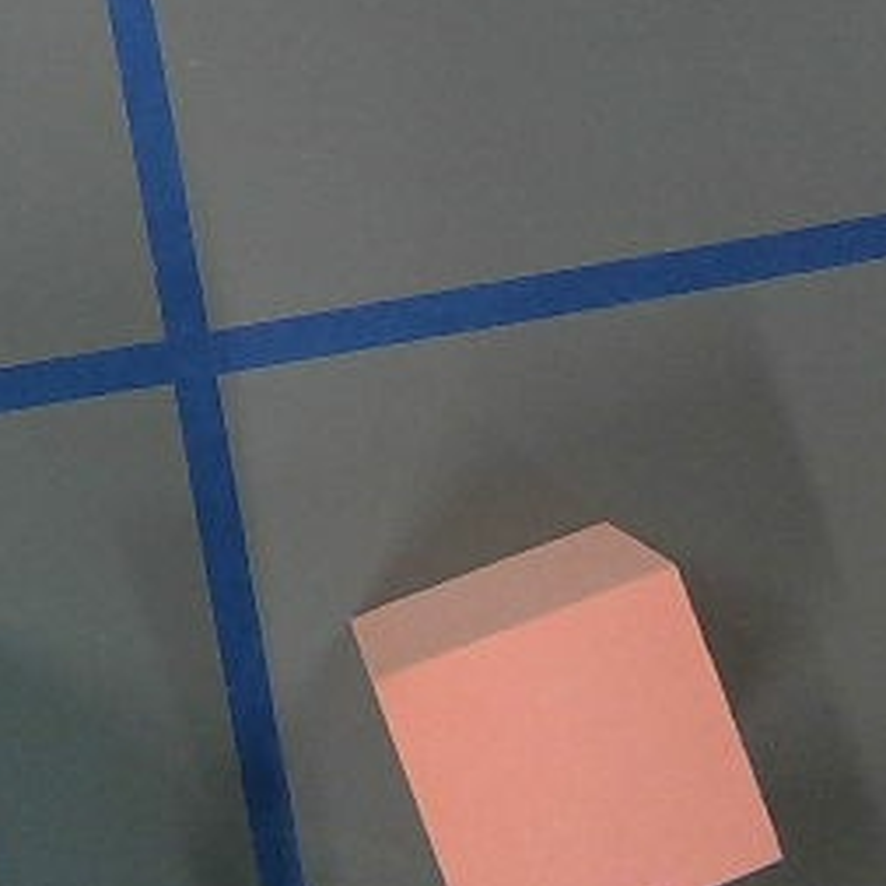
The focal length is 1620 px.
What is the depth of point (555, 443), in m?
0.372
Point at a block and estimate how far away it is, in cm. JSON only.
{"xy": [562, 723], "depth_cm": 31.3}
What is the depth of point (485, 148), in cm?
37.2
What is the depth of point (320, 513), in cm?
37.1
